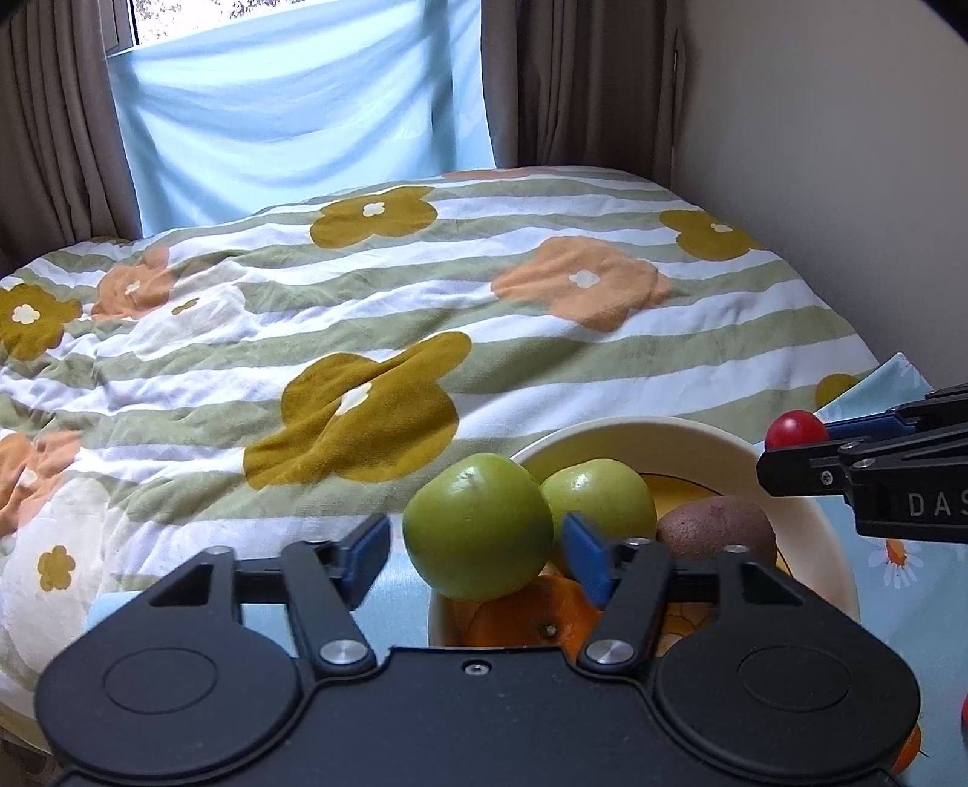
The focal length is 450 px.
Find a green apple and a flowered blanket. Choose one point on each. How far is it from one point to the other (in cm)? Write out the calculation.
Green apple: pixel (478, 531), depth: about 13.3 cm
Flowered blanket: pixel (257, 384), depth: about 58.3 cm
Difference in the image plane: about 32.1 cm
Depth difference = 58.3 - 13.3 = 45.0 cm
Distance = sqrt(difference in the image plane^2 + depth difference^2) = sqrt(32.1^2 + 45.0^2) = 55.3 cm
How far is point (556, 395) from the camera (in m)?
0.53
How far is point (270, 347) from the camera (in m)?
0.63
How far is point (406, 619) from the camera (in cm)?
19.6
